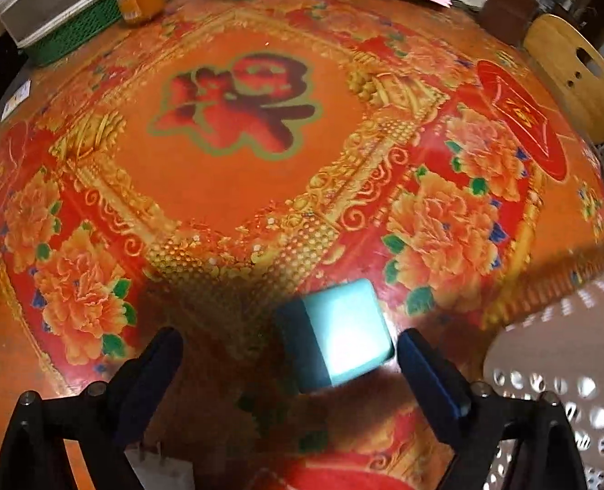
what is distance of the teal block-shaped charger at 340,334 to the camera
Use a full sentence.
The distance from the camera to the teal block-shaped charger at 340,334 is 11.6 cm.
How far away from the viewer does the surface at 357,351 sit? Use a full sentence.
Relative to the camera, the surface at 357,351 sits at a depth of 11.4 cm.
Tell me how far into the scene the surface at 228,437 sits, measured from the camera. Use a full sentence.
The z-distance from the camera to the surface at 228,437 is 12.6 cm.
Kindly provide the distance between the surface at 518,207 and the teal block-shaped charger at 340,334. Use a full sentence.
Taking depth into account, the surface at 518,207 and the teal block-shaped charger at 340,334 are 18.8 cm apart.
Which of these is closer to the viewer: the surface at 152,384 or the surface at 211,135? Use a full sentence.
Of the surface at 152,384 and the surface at 211,135, the lower depth value goes to the surface at 152,384.
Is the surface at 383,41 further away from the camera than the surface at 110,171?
Yes.
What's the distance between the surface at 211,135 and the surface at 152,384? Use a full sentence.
The vector from the surface at 211,135 to the surface at 152,384 has a length of 16.6 cm.
